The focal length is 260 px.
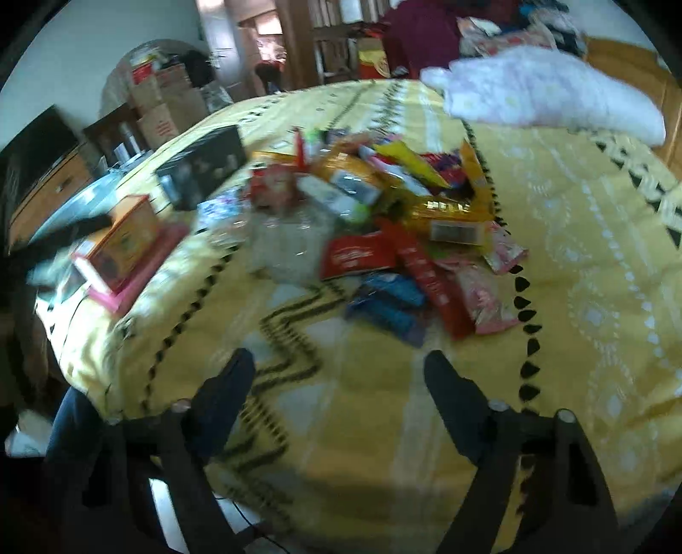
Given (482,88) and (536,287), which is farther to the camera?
(482,88)

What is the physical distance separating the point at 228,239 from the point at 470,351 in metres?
0.313

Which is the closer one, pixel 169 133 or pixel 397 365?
pixel 397 365

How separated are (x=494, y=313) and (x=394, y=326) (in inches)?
3.46

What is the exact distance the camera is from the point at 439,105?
0.634 m

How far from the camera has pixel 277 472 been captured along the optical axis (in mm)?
142

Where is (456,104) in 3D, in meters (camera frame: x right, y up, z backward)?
(0.309, 0.472, -0.517)

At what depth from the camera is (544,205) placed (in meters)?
0.278

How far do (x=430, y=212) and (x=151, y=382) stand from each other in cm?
33.3

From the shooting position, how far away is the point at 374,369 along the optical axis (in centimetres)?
18.1

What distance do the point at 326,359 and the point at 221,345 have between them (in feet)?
0.338

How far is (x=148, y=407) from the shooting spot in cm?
18.2

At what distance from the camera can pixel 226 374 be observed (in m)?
0.084

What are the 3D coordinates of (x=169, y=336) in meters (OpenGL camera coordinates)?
(-0.184, -0.057, -0.235)

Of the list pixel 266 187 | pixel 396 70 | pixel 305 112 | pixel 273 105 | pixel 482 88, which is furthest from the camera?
pixel 396 70

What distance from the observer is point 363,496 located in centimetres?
12.6

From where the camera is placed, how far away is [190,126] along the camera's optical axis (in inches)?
54.36
